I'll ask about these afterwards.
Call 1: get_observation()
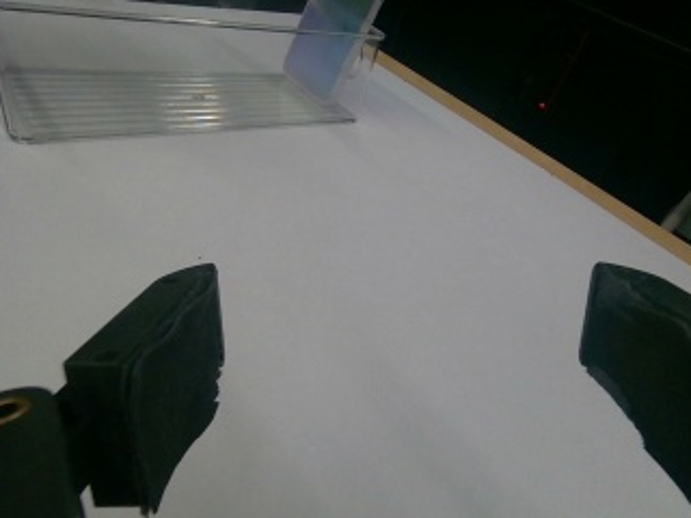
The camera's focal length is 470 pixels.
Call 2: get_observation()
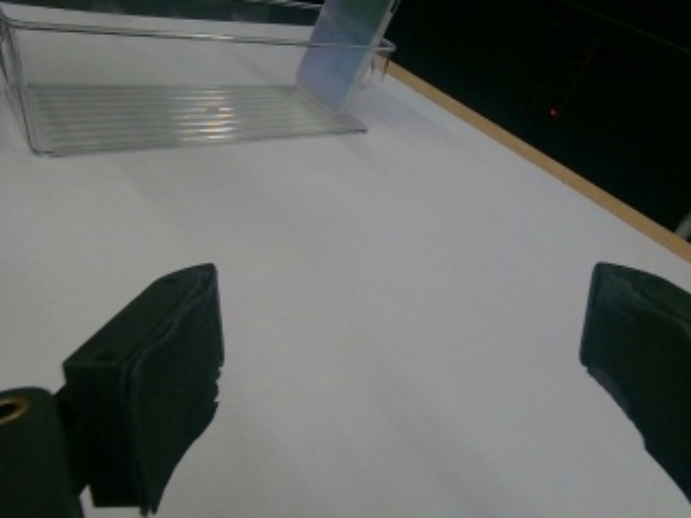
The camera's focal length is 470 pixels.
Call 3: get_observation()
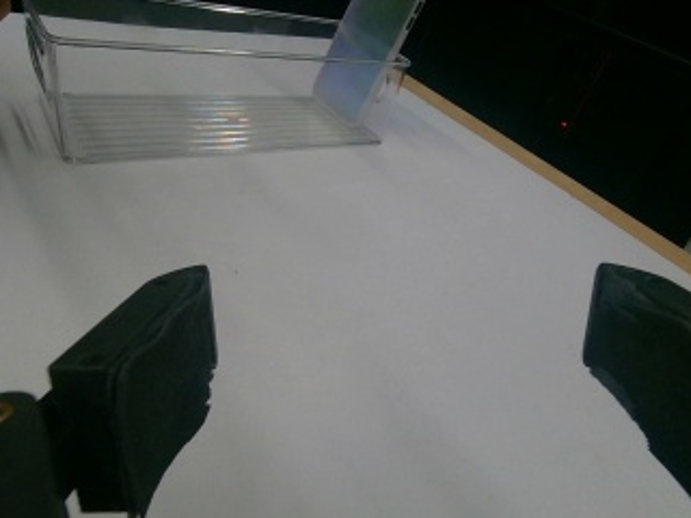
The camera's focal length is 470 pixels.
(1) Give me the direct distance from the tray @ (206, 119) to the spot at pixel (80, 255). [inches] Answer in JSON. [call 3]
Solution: {"value_in": 6.8}
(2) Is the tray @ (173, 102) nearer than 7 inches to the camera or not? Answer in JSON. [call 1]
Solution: {"value": false}
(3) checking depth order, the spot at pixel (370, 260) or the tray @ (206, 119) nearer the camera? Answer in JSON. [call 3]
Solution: {"value": "spot at pixel (370, 260)"}
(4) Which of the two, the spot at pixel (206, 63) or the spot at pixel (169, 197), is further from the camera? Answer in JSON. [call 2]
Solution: {"value": "spot at pixel (206, 63)"}
